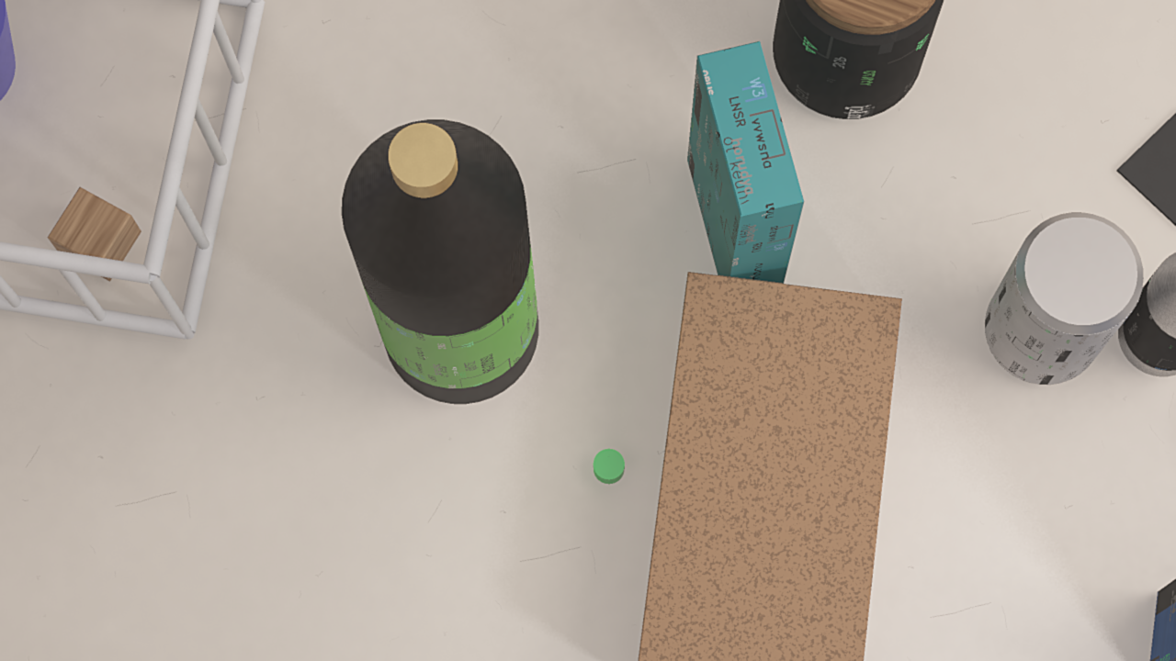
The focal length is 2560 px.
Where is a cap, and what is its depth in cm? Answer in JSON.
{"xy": [608, 465], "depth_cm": 140.8}
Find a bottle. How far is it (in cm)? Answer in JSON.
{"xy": [445, 258], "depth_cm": 118.8}
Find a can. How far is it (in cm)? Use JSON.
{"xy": [1063, 297], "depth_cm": 131.8}
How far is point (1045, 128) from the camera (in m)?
1.469
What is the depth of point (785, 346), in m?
1.373
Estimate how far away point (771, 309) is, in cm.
137.8
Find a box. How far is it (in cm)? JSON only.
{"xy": [742, 165], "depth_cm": 128.5}
